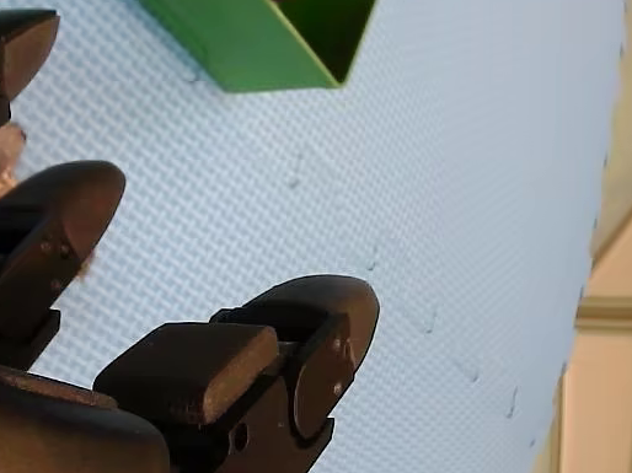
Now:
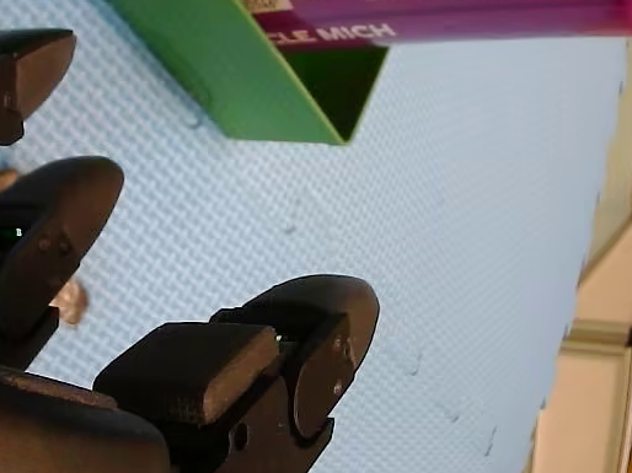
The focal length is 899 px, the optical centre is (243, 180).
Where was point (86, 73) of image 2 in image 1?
[82, 29]
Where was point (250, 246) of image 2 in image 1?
[254, 199]
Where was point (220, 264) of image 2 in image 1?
[225, 217]
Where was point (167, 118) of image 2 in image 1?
[165, 73]
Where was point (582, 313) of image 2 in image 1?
[599, 291]
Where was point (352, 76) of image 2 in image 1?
[343, 24]
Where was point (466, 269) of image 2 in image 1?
[475, 226]
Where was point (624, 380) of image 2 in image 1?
out of view
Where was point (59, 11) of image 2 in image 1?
out of view
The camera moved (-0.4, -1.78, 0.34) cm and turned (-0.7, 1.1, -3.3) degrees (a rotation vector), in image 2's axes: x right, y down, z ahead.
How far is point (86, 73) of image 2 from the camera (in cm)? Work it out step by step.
Match in image 1: (82, 29)
Lens distortion: too large to triangulate
Depth by eye ≈ 22.7 cm
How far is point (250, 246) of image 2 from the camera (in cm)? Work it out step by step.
Match in image 1: (254, 199)
Lens distortion: small
Corrected for the turn = (254, 199) rotated by (0.7, -1.1, 3.3) degrees = (236, 188)
Disparity in y = 188 - 246 = -58 px
Pixels from centre = 188 - 180 = 8 px
Depth = (focal length * move down - pixels from centre * move ahead) / disparity = (899 * (-1.78) - 8 * 0.34) / (-58) = (-1600.22 - 2.72) / (-58) = -1602.94 / (-58) = 27.6 cm
